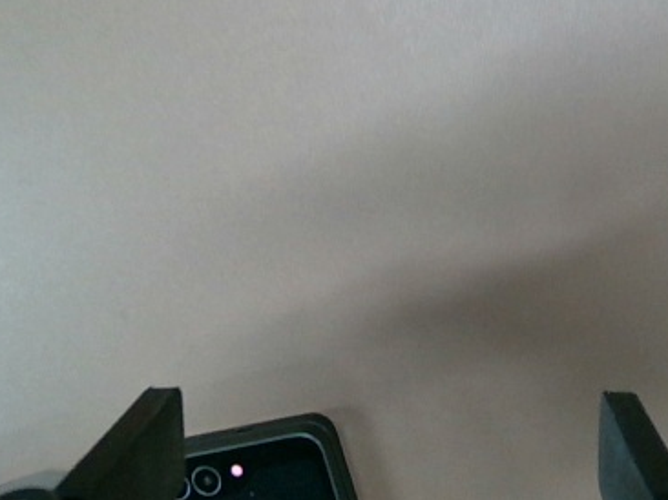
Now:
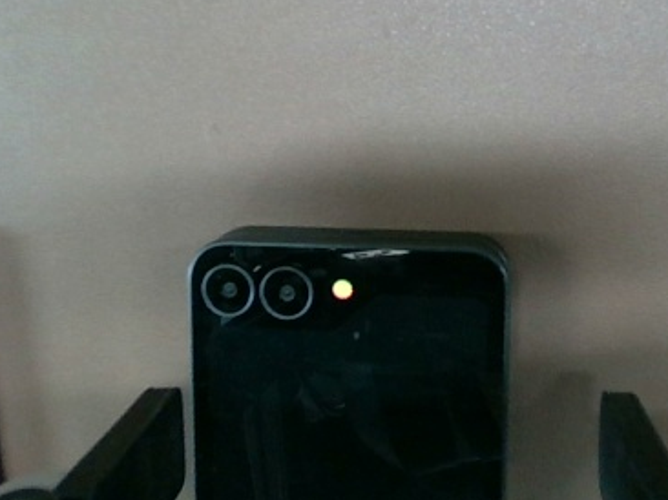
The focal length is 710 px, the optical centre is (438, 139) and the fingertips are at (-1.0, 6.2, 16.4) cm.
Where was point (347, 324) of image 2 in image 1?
[244, 490]
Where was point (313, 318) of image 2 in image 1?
[224, 491]
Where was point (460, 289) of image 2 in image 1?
[299, 457]
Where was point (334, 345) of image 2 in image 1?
out of view
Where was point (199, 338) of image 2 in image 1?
out of view
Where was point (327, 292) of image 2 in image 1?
[229, 474]
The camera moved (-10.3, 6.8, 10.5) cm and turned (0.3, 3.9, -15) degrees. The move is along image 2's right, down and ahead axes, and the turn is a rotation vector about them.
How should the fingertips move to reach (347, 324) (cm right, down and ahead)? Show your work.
Match in image 1: (244, 490)
Lens distortion: small
Corrected for the turn = (244, 490) rotated by (-0.3, -3.9, 15) degrees = (103, 433)
Shift in x = 103 - 347 = -244 px
Pixels from centre = 103 - 438 = -335 px
Depth = (focal length * move right - pixels from centre * move ahead) / shift = (710 * (-10.3) - (-335) * 10.5) / (-244) = (-7313 - (-3517.5)) / (-244) = -3795.5 / (-244) = 15.6 cm
Right of the camera = (x - centre x) * depth / focal length = (347 - 438) * 15.6 / 710 = -2.0 cm
Down from the camera = (y - centre y) * depth / focal length = (324 - 139) * 15.6 / 710 = 4.1 cm
From the fingertips = (right, down, depth) - fingertips = (-2.0, 4.1, 15.6) - (-1.0, 6.2, 16.4) = (-1.0, -2.1, -0.8) cm
Would the fingertips close on that exact spot? no
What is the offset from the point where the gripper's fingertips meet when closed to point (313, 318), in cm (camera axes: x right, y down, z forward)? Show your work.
Match in image 1: (224, 491)
Lens distortion: small
Corrected for the turn = (224, 491) rotated by (-0.3, -3.9, 15) degrees = (82, 430)
Shift in x = 82 - 313 = -231 px
Pixels from centre = 82 - 438 = -356 px
Depth = (focal length * move right - pixels from centre * move ahead) / shift = (710 * (-10.3) - (-356) * 10.5) / (-231) = (-7313 - (-3738)) / (-231) = -3575 / (-231) = 15.5 cm
Right of the camera = (x - centre x) * depth / focal length = (313 - 438) * 15.5 / 710 = -2.7 cm
Down from the camera = (y - centre y) * depth / focal length = (318 - 139) * 15.5 / 710 = 3.9 cm
From the fingertips = (right, down, depth) - fingertips = (-2.7, 3.9, 15.5) - (-1.0, 6.2, 16.4) = (-1.7, -2.3, -0.9) cm
Would the fingertips close on that exact spot? no
